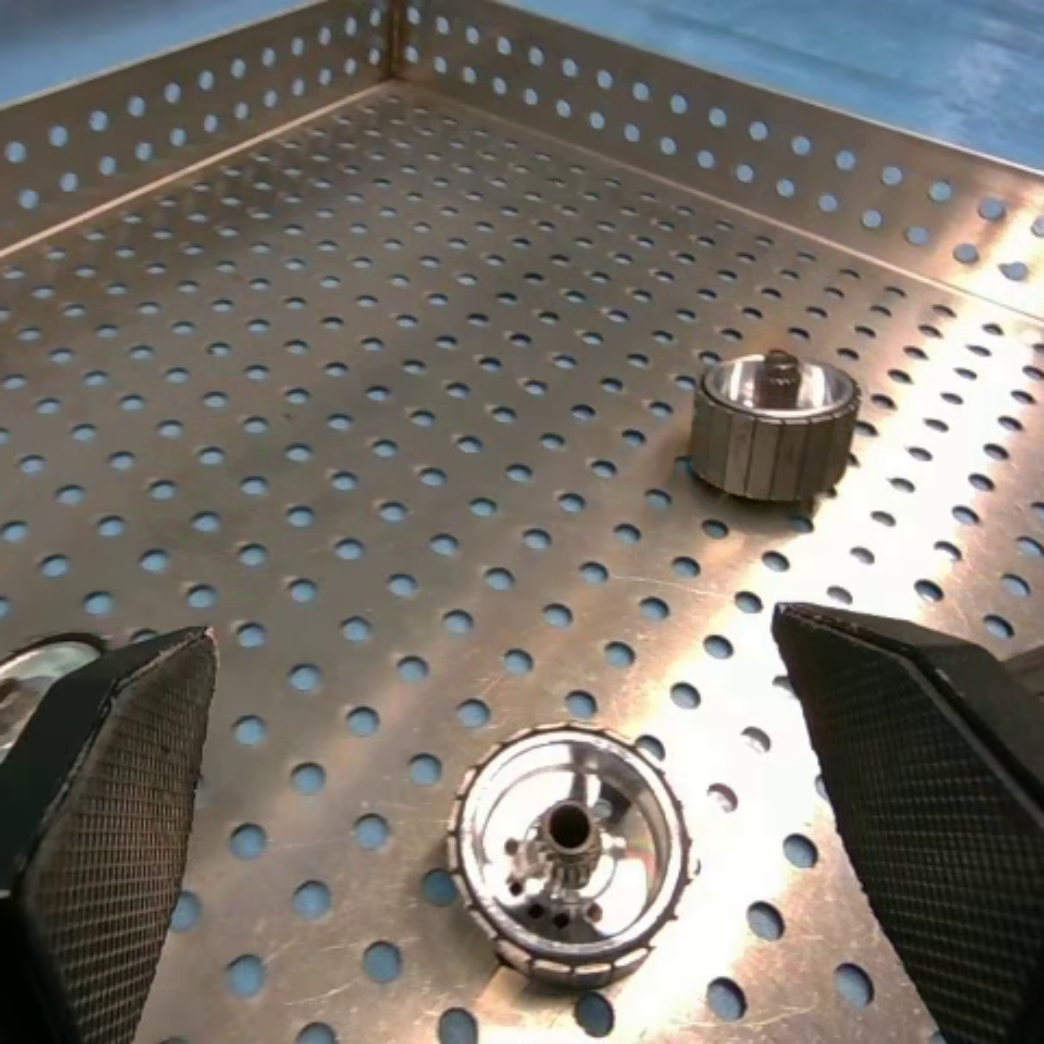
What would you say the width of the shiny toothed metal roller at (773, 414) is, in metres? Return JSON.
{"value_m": 0.048}
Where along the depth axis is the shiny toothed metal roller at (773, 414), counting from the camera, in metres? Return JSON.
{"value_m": 0.259}
